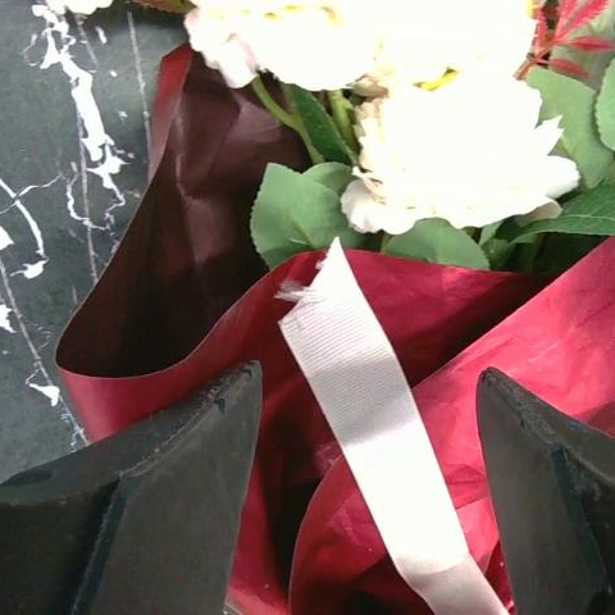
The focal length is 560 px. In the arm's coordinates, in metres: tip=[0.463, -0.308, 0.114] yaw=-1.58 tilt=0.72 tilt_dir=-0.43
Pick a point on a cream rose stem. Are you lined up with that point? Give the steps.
Cream rose stem: at (281, 114)
Where the gripper would land if lowered straight down: (359, 372)
Offset right in the picture ≈ -0.010 m
Offset up in the picture ≈ 0.073 m
Picture right, in the arm's axes = (cos(yaw), sin(yaw)) = (cos(-1.58), sin(-1.58)) = (-0.009, -1.000)
Picture up, in the arm's axes = (-sin(yaw), cos(yaw)) = (1.000, -0.009)
Move = offset right × picture right + offset up × picture up = -0.010 × (-0.009, -1.000) + 0.073 × (1.000, -0.009) = (0.073, 0.009) m
Target = tip + move = (0.463, -0.308) + (0.073, 0.009) = (0.536, -0.299) m
Distance to move = √(0.073² + 0.009²) = 0.074 m
Lined up (within 0.02 m)? 0.074 ≥ 0.02, so no
